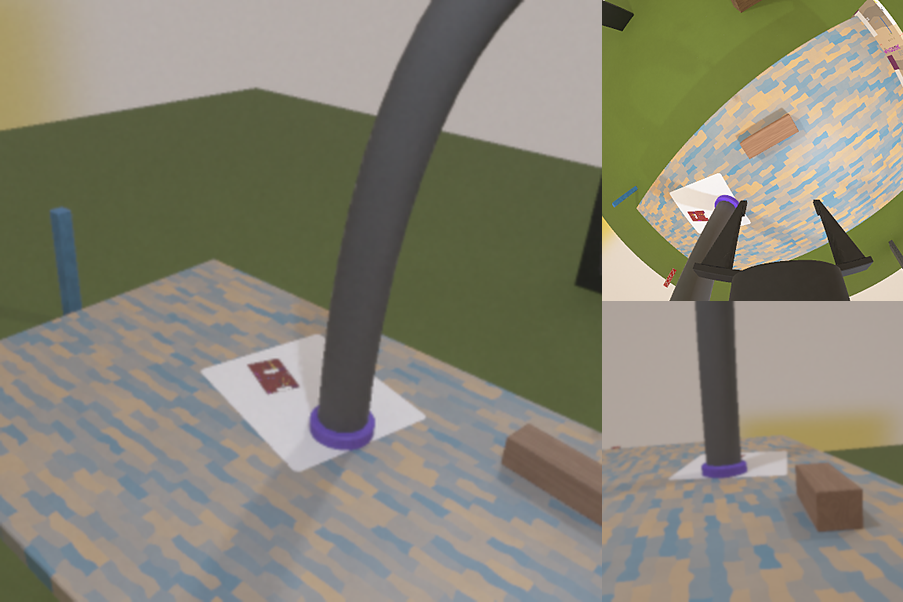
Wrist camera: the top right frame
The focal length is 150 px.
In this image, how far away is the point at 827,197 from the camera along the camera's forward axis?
45.1 cm

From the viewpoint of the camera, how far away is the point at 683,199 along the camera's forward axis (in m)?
0.548

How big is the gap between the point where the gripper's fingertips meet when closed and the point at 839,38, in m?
0.459

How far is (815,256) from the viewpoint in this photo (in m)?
1.600

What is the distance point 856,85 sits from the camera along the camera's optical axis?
0.339 m

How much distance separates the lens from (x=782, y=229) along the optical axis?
516 millimetres

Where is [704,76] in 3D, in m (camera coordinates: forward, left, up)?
(1.186, 0.431, 0.632)

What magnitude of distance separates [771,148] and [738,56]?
40.34 inches

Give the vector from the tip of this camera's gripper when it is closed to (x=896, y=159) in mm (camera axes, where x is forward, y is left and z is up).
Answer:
(222, -478, 19)

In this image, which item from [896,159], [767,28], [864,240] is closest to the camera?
[896,159]

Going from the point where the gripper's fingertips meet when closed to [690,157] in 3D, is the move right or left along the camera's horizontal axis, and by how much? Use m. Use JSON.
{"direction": "left", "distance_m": 0.236}

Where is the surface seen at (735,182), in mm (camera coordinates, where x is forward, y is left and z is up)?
(484, 55, -101)

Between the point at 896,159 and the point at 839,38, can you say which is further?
the point at 896,159

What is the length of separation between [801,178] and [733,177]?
212 millimetres

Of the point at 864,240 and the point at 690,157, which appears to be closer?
the point at 690,157

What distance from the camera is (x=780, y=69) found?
368 mm

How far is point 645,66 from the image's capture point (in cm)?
123.9

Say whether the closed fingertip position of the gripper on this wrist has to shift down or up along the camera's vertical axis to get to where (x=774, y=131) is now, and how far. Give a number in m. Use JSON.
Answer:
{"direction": "up", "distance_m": 0.098}

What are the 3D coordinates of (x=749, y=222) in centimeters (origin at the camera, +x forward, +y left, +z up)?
(52.6, 1.8, -26.3)

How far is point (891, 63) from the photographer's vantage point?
0.934ft

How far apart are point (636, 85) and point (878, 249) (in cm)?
401.0

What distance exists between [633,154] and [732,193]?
184.1 cm

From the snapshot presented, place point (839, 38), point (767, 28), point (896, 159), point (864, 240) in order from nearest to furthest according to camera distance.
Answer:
point (839, 38), point (896, 159), point (767, 28), point (864, 240)

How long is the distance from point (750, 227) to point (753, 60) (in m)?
1.151

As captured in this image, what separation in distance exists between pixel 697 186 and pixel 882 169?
658mm

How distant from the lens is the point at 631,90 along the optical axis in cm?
134.3
